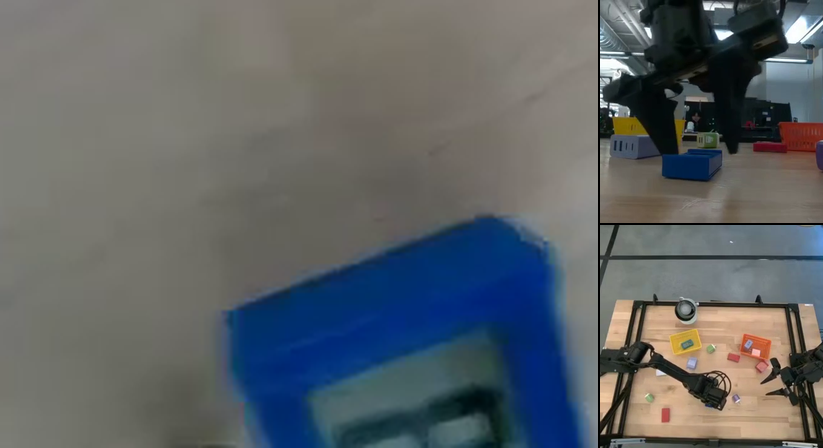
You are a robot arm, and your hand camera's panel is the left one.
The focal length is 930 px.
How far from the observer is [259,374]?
9.6 cm

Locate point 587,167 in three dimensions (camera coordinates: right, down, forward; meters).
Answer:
(0.034, -0.007, 0.110)

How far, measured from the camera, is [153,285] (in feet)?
0.345

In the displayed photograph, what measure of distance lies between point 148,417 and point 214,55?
0.042 metres

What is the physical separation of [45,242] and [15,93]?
1.6 centimetres

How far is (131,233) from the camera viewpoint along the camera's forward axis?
103 mm

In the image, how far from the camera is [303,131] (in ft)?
0.339

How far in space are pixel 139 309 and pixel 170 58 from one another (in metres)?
0.027

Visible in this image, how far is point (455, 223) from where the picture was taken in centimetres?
10.9

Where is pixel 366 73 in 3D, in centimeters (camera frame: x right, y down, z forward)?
(0.8, -1.6, 10.3)

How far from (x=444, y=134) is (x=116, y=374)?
0.151 feet

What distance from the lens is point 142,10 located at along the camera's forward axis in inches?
3.85

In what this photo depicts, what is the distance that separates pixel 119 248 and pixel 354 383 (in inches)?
1.16

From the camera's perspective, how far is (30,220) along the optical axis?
0.332 ft

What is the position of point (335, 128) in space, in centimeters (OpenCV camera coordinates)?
(0.4, -1.0, 10.4)

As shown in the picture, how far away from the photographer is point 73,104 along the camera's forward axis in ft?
0.325

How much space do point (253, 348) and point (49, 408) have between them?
0.086ft

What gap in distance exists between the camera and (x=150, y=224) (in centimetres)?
10.3
